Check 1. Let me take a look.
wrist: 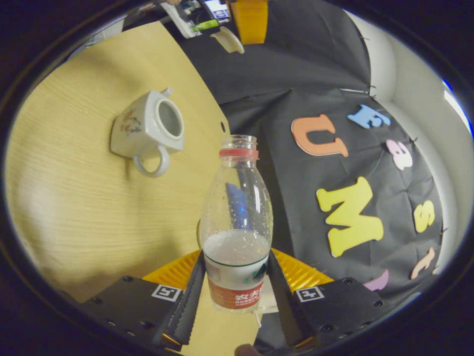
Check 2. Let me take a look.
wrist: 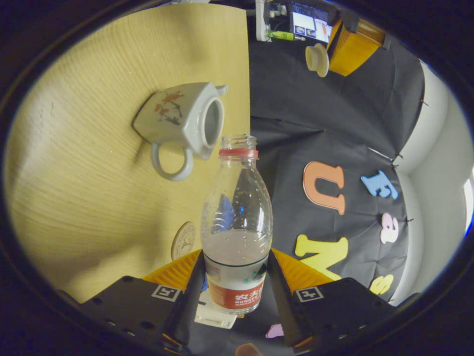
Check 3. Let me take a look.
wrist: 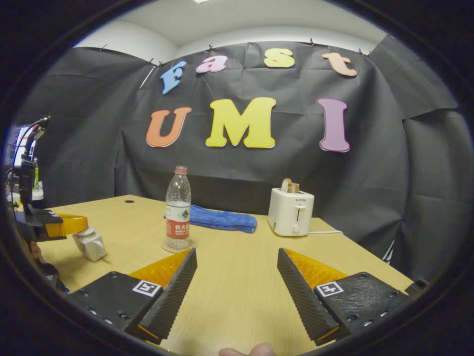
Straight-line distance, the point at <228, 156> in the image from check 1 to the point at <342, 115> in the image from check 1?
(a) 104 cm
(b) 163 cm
a
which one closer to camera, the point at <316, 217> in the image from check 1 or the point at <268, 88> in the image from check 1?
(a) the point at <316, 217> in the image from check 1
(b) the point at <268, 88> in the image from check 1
a
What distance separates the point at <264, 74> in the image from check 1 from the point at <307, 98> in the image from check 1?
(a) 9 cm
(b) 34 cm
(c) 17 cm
b
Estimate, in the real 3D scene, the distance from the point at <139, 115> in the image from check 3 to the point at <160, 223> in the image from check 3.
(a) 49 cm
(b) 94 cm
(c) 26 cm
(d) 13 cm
b
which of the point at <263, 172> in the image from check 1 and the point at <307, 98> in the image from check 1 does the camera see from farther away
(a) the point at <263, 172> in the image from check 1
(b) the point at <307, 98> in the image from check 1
b
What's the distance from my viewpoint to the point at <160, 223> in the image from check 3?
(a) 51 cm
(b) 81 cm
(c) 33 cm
a
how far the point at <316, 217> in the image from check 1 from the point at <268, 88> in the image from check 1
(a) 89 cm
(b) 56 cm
a
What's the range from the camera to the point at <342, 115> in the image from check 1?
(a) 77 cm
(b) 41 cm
a
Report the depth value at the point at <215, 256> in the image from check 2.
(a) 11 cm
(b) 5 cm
a
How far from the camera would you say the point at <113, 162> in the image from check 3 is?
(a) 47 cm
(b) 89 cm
b
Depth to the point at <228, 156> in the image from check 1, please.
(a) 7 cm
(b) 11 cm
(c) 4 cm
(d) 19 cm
b
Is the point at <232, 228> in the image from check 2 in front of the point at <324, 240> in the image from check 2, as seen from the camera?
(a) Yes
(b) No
a
